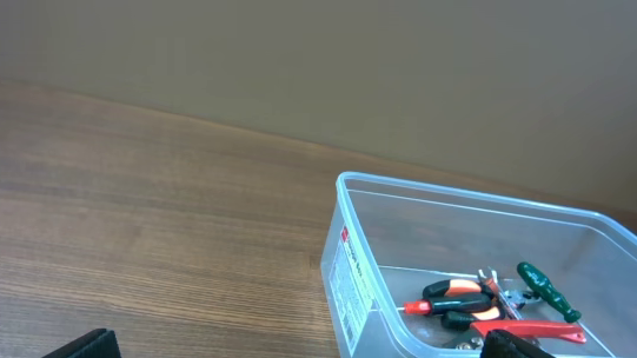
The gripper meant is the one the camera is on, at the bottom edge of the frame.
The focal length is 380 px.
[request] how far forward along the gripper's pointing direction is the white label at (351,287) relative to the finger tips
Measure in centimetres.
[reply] About 15.4 centimetres along the axis.
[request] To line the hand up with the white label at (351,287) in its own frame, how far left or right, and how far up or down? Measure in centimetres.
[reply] You'd move 3.4 centimetres to the right and 9.8 centimetres down.
